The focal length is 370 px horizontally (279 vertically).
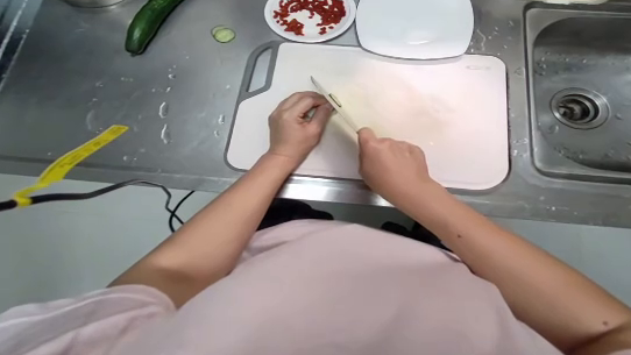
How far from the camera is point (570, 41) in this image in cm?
59.5

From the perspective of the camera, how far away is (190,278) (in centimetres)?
38.3

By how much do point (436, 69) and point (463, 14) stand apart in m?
0.125

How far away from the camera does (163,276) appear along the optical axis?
0.378 m

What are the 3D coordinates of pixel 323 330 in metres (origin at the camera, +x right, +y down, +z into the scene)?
(0.006, 0.107, 0.258)

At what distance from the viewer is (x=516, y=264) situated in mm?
365

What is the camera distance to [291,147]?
1.587 ft

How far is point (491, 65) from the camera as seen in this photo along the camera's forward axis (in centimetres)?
50.8

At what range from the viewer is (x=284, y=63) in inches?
20.92

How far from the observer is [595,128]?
2.350 feet

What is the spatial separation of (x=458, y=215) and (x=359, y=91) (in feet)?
0.871

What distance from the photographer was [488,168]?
522mm

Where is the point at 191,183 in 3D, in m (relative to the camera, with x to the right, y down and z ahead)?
(-0.176, 0.006, 0.570)

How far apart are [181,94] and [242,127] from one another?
0.409 feet

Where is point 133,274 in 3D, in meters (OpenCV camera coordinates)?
(-0.155, 0.102, 0.377)

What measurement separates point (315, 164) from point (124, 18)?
1.532 ft

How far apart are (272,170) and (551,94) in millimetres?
614
